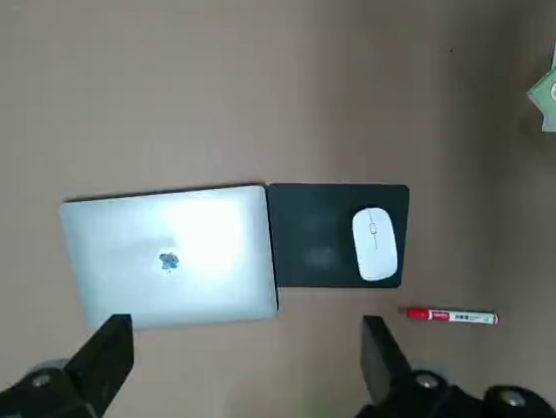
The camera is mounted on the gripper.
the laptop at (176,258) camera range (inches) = 23.2
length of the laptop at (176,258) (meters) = 0.307
